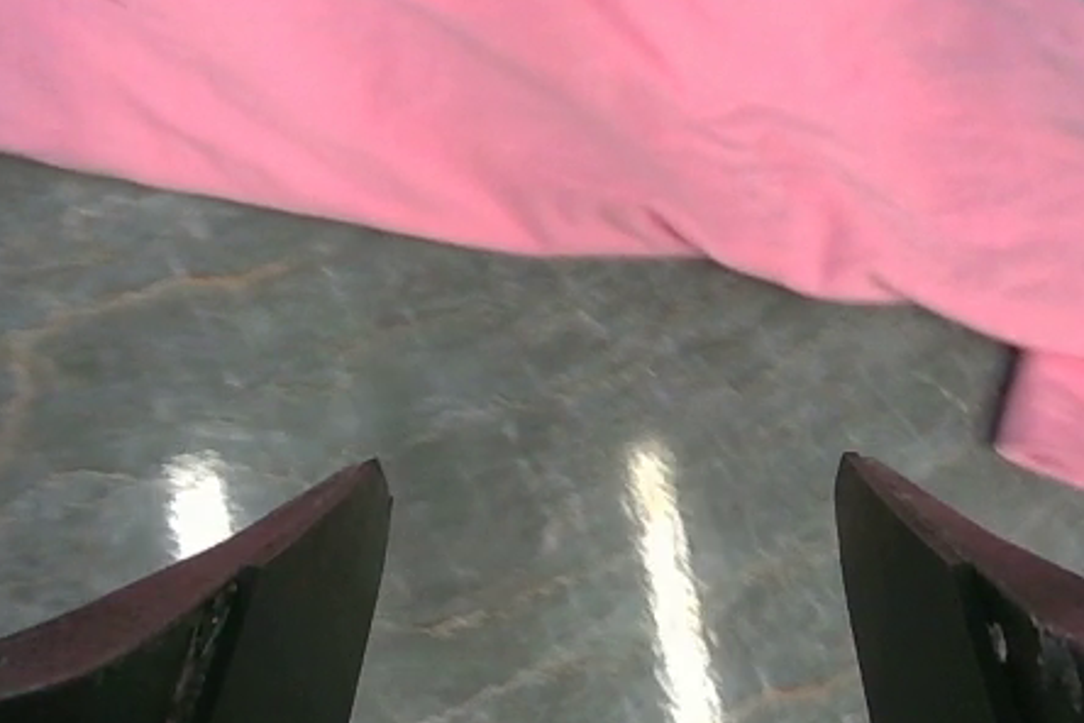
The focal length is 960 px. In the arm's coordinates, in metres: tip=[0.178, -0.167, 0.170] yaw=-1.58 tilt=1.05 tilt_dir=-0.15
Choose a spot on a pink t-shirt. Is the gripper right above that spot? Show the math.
Pink t-shirt: pixel (557, 47)
Going straight down, the gripper lands at: (491, 502)
Error right in the image ≈ 0.017 m
Error up in the image ≈ 0.146 m
Image right, in the arm's axes = (cos(yaw), sin(yaw)) = (cos(-1.58), sin(-1.58)) = (-0.009, -1.000)
Image up, in the arm's axes = (-sin(yaw), cos(yaw)) = (1.000, -0.009)
Move = error right × image right + error up × image up = 0.017 × (-0.009, -1.000) + 0.146 × (1.000, -0.009) = (0.146, -0.018) m
Target = tip + move = (0.178, -0.167) + (0.146, -0.018) = (0.324, -0.185) m
Distance to move = √(0.146² + (-0.018)²) = 0.147 m
Lined up (within 0.02 m)? 0.147 ≥ 0.02, so no
